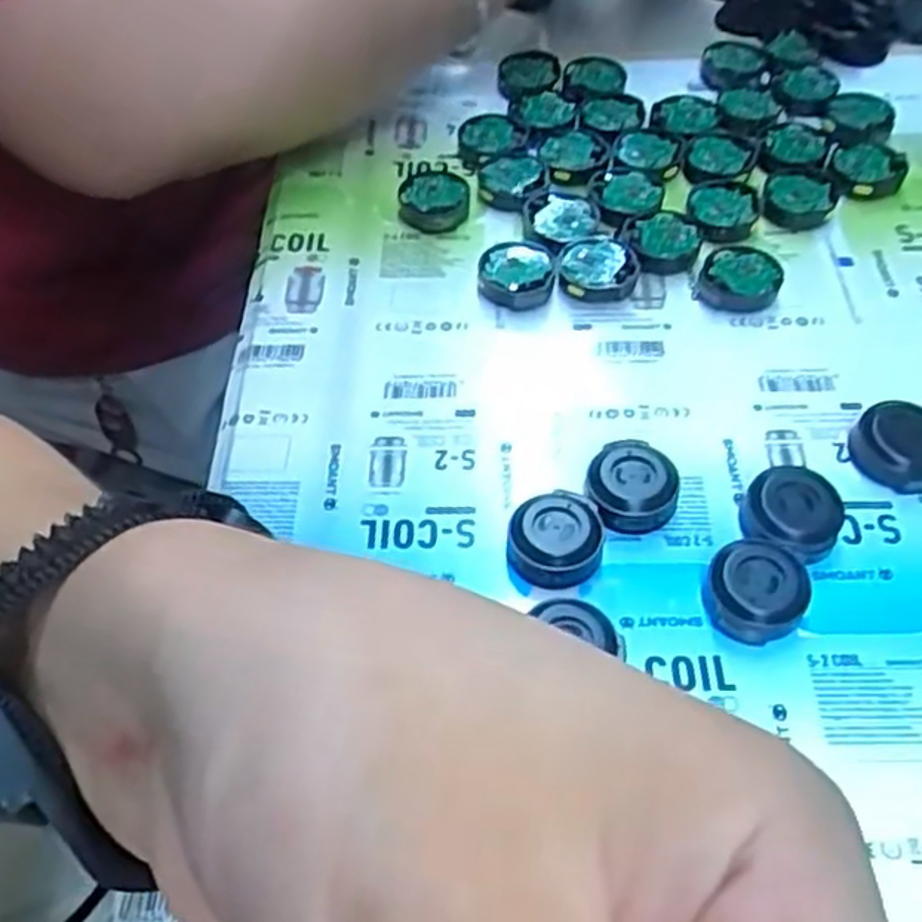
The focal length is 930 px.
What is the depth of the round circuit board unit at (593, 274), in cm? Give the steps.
Edges: (557, 269), (639, 269)
Real span ≈ 3.2 cm
Span in the image = 639 - 557 = 82 px
Depth = focal length * real span / span in the image = 930 * 3.2 / 82 = 36.3 cm
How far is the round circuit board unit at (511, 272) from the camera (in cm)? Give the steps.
Edges: (477, 276), (555, 276)
Real span ≈ 3.1 cm
Span in the image = 555 - 477 = 78 px
Depth = focal length * real span / span in the image = 930 * 3.1 / 78 = 37.0 cm
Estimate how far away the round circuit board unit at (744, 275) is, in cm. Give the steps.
Edges: (695, 282), (783, 281)
Real span ≈ 3.4 cm
Span in the image = sqrt((783 - 695)^2 + (282 - 281)^2) = 88 px
Depth = focal length * real span / span in the image = 930 * 3.4 / 88 = 35.9 cm
